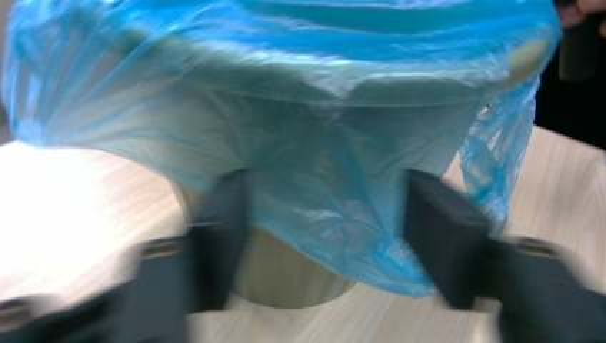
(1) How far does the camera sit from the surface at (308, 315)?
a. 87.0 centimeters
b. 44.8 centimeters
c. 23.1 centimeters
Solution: c
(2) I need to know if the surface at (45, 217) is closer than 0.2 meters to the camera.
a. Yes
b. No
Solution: b
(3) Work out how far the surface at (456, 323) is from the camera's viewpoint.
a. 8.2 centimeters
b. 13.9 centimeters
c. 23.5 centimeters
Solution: c
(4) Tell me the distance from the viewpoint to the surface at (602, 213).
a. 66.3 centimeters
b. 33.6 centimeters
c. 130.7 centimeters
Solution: b
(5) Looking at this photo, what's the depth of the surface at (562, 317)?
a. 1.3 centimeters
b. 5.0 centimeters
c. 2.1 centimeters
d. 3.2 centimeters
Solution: b
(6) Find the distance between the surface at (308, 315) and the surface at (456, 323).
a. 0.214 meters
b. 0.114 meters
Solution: b
